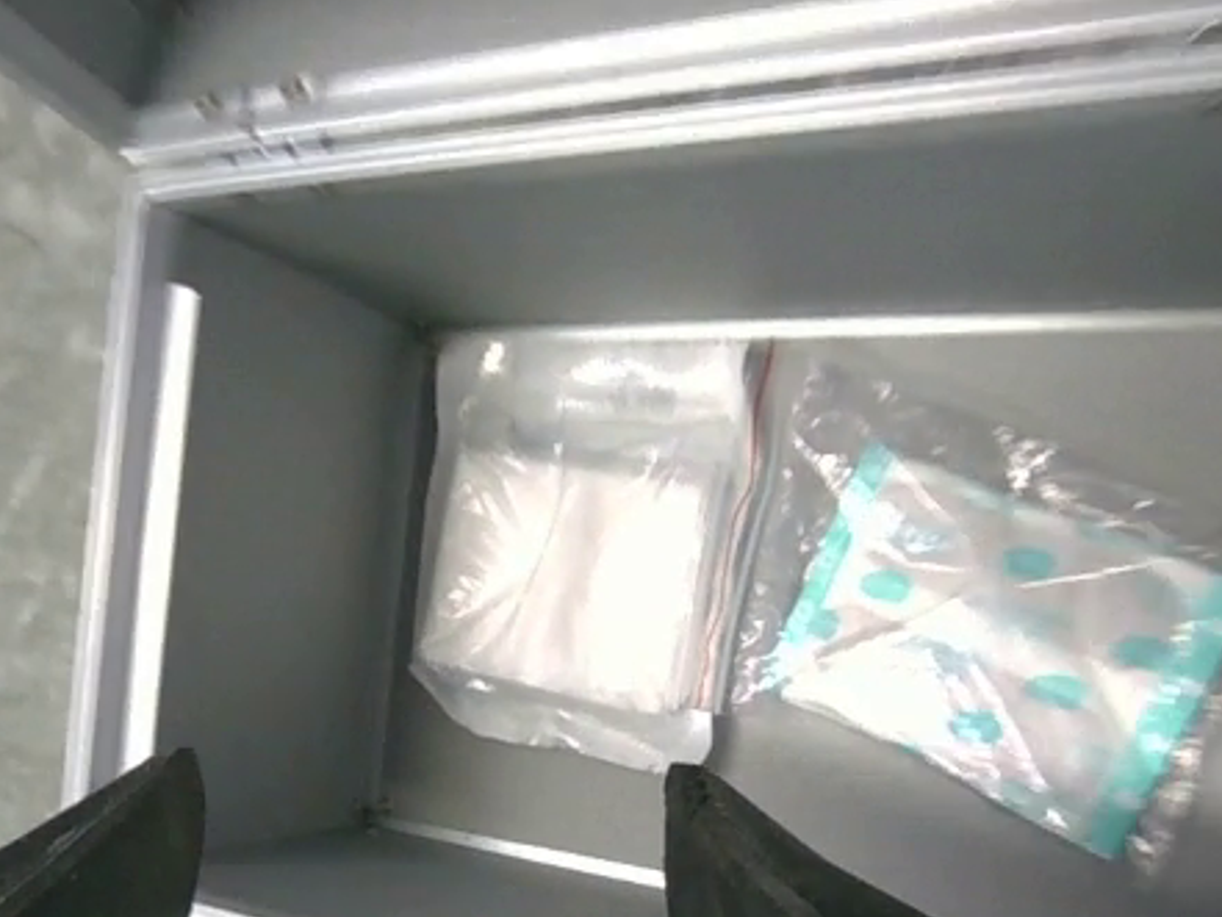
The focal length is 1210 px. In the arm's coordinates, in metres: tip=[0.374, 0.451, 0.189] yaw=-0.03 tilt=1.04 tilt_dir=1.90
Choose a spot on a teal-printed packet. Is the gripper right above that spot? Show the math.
Teal-printed packet: pixel (1007, 644)
Spot straight below the gripper: (817, 752)
Offset right in the picture ≈ 0.045 m
Offset up in the picture ≈ 0.025 m
Picture right, in the arm's axes = (cos(yaw), sin(yaw)) = (cos(-0.03), sin(-0.03)) = (1.000, -0.030)
Picture up, in the arm's axes = (-sin(yaw), cos(yaw)) = (0.030, 1.000)
Move = offset right × picture right + offset up × picture up = 0.045 × (1.000, -0.030) + 0.025 × (0.030, 1.000) = (0.046, 0.024) m
New position = tip + move = (0.374, 0.451) + (0.046, 0.024) = (0.420, 0.475) m
Length of the move = √(0.046² + 0.024²) = 0.052 m
Lined up (within 0.02 m)? 0.052 ≥ 0.02, so no
